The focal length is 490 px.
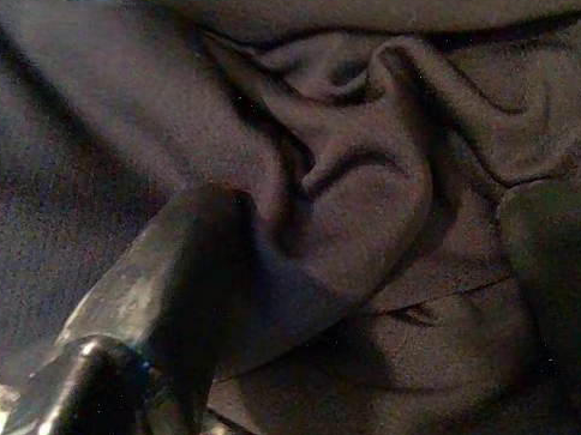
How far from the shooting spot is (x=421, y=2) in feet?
0.320

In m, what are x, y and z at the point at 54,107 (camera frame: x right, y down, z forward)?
(-0.048, -0.023, 0.100)

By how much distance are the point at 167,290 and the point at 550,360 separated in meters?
0.073

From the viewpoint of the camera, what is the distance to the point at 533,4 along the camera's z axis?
89 mm

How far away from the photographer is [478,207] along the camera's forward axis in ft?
0.330

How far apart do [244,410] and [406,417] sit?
1.26 inches

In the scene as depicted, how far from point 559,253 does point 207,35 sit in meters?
0.083

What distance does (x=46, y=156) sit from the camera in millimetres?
97

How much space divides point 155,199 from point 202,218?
0.026 m

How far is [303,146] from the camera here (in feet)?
0.336

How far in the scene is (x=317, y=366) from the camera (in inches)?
3.96

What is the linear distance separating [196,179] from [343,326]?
4.3 centimetres

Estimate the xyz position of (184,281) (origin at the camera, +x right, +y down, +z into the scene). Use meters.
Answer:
(-0.014, 0.009, 0.067)

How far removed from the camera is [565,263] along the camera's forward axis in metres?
0.078

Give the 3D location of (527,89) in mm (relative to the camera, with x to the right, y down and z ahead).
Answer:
(48, -26, 95)

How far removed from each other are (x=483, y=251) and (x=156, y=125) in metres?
0.072

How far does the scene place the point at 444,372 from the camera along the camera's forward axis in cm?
9.3

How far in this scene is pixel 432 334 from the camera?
3.73 inches
